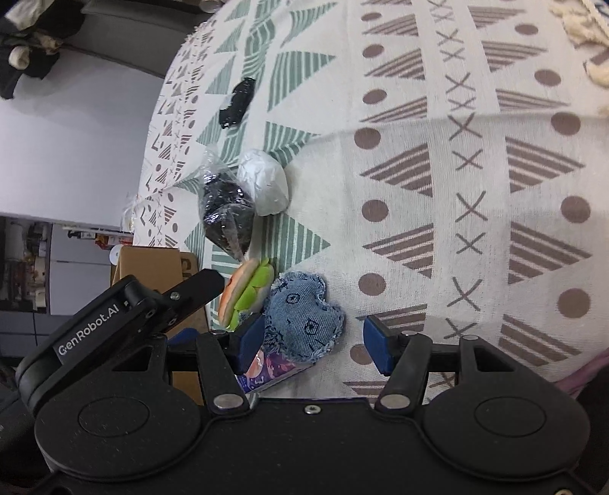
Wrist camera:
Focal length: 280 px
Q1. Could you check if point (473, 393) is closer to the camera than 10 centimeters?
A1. yep

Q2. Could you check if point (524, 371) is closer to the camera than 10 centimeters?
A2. yep

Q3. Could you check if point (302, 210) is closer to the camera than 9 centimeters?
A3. nope

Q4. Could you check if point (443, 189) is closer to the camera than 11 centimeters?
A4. nope

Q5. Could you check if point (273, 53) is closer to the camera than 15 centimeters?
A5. nope

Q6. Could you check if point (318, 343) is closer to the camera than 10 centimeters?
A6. nope

